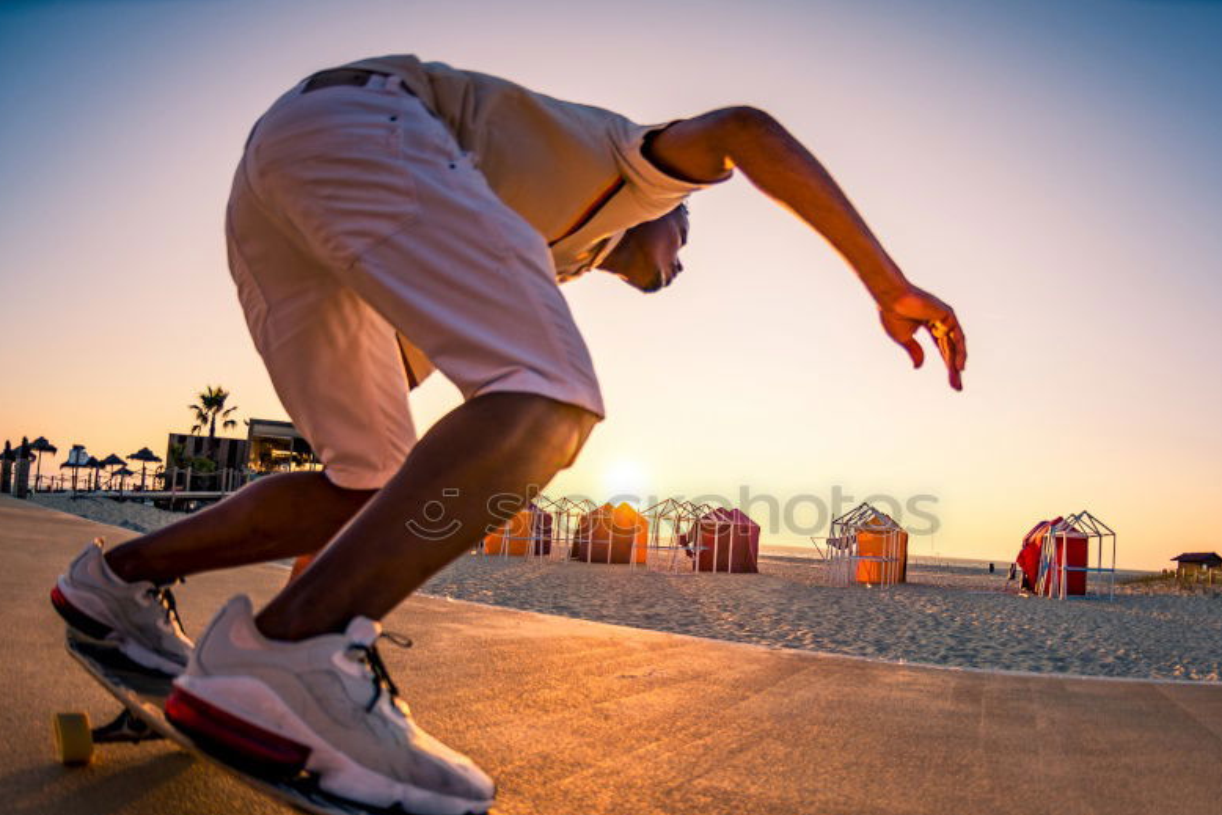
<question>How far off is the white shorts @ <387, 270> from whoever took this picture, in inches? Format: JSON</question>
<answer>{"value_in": 41.7}</answer>
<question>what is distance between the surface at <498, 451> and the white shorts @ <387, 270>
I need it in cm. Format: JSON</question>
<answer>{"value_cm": 25.0}</answer>
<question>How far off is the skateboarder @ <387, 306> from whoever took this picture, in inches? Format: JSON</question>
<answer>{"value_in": 41.9}</answer>
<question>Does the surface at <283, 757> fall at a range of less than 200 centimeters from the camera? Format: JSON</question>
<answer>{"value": true}</answer>
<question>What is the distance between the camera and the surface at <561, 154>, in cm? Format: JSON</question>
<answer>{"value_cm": 122.1}</answer>
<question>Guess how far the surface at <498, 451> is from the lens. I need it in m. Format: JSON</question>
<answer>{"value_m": 1.004}</answer>
